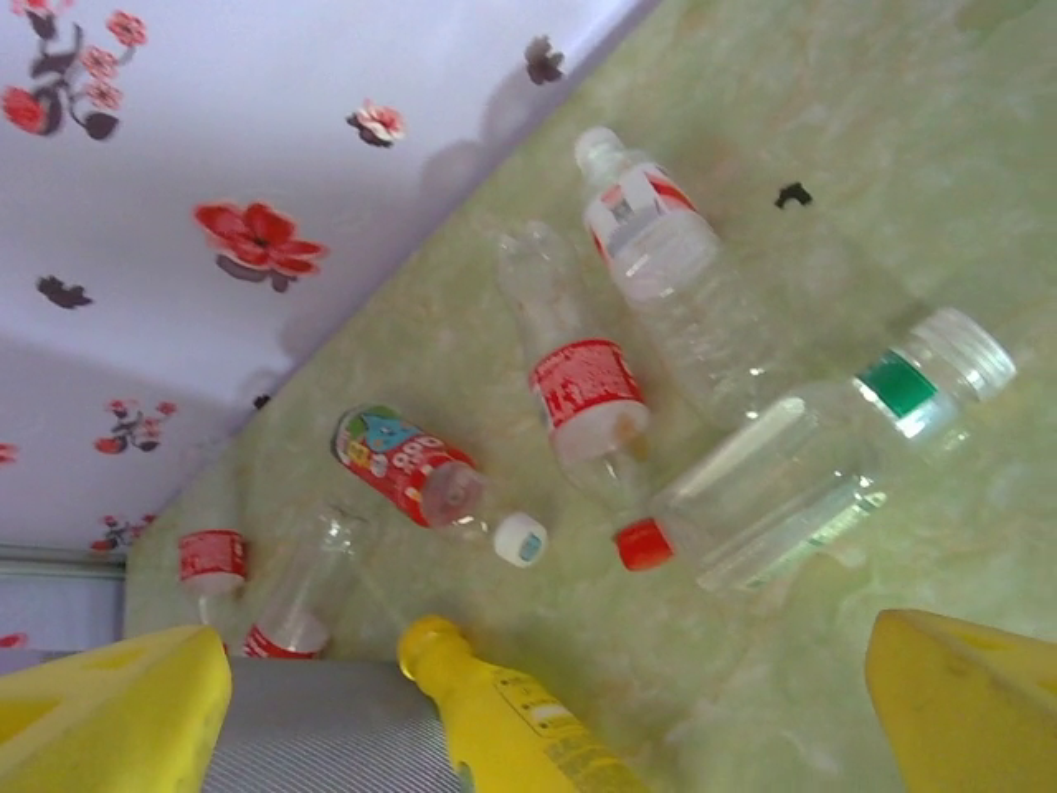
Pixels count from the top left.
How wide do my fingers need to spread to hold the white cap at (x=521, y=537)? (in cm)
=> 3.4 centimeters
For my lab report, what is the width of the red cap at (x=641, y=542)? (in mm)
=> 27 millimeters
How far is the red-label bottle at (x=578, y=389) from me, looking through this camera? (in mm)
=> 367 millimeters
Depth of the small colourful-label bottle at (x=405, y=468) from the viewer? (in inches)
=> 17.6 inches
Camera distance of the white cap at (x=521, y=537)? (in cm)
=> 39.5 centimeters
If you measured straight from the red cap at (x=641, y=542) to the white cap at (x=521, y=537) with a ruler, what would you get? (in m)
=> 0.086 meters
